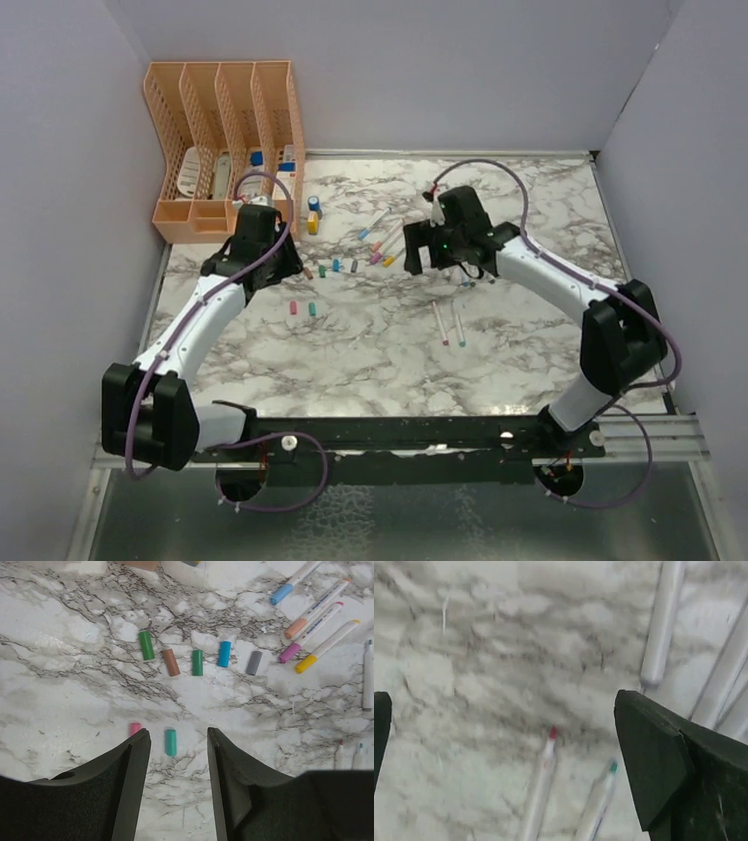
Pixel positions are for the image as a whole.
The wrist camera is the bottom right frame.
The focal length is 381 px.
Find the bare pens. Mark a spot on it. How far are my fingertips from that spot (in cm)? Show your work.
Where the fingertips would meet: pixel (502, 698), depth ≈ 14.9 cm
Bare pens: pixel (668, 602), depth ≈ 22.1 cm
Ahead = object depth - fingertip depth = 22.1 - 14.9 = 7.2 cm
Right of the fingertips ≈ 9.3 cm
Down from the fingertips ≈ -4.7 cm
Distance = √(ahead² + right² + down²) = √(7.2² + 9.3² + (-4.7)²) = 12.7 cm
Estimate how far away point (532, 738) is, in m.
0.262
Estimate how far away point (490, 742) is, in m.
0.269
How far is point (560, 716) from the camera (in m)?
0.256
